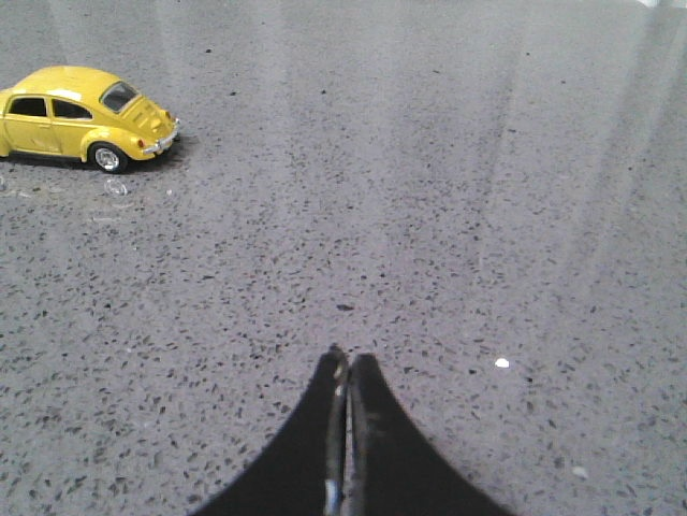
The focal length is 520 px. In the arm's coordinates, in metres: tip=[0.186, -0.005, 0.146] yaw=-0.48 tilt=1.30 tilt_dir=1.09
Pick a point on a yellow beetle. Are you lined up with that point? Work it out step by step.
Yellow beetle: at (70, 112)
Going straight down, the gripper lands at: (351, 482)
Offset right in the image ≈ -0.129 m
Offset up in the image ≈ 0.168 m
Image right, in the arm's axes = (cos(yaw), sin(yaw)) = (cos(-0.48), sin(-0.48)) = (0.887, -0.462)
Image up, in the arm's axes = (-sin(yaw), cos(yaw)) = (0.462, 0.887)
Move = offset right × image right + offset up × image up = -0.129 × (0.887, -0.462) + 0.168 × (0.462, 0.887) = (-0.037, 0.209) m
Target = tip + move = (0.186, -0.005) + (-0.037, 0.209) = (0.149, 0.204) m
Length of the move = √((-0.037)² + 0.209²) = 0.212 m
Lined up (within 0.02 m)? 0.212 ≥ 0.02, so no
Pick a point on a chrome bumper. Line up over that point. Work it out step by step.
Chrome bumper: at (163, 144)
Going straight down, the gripper lands at: (351, 482)
Offset right in the image ≈ -0.090 m
Offset up in the image ≈ 0.171 m
Image right, in the arm's axes = (cos(yaw), sin(yaw)) = (cos(-0.48), sin(-0.48)) = (0.887, -0.462)
Image up, in the arm's axes = (-sin(yaw), cos(yaw)) = (0.462, 0.887)
Move = offset right × image right + offset up × image up = -0.090 × (0.887, -0.462) + 0.171 × (0.462, 0.887) = (-0.001, 0.193) m
Target = tip + move = (0.186, -0.005) + (-0.001, 0.193) = (0.185, 0.188) m
Length of the move = √((-0.001)² + 0.193²) = 0.193 m
Lined up already (within 0.02 m)? 0.193 ≥ 0.02, so no
